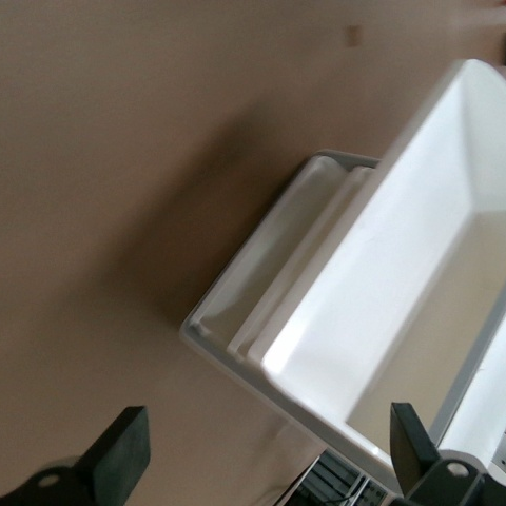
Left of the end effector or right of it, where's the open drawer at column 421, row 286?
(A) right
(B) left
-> A
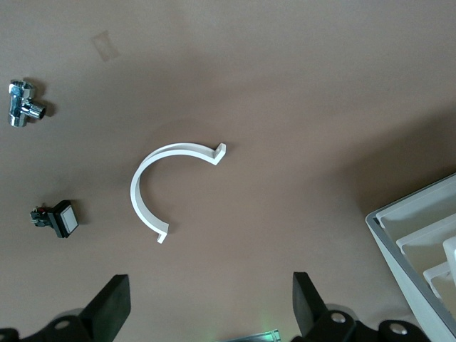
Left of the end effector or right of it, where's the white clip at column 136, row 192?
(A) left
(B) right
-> A
